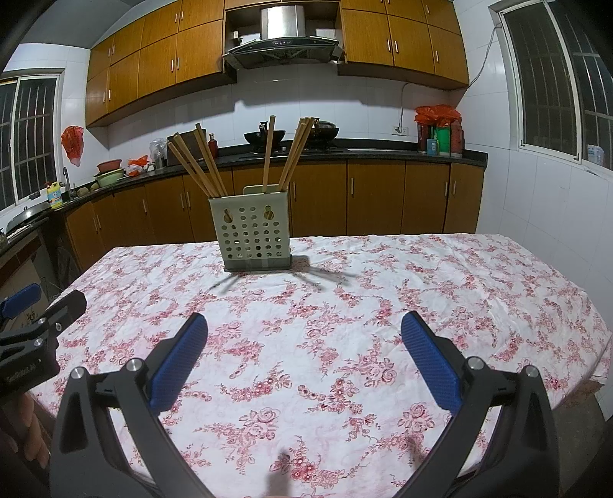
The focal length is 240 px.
**Question:** Compute the norm of the vector from the spot at (328,63) to the spot at (438,168). (in m) Just the number.
**Answer:** 1.28

**Question:** In this photo, does the spot at (174,251) lie less than 0.3 m from the point the shot was taken from? Yes or no?
**Answer:** no

**Question:** I want to know how far the spot at (405,200) is from the camera. (in m) Just the number.
**Answer:** 1.53

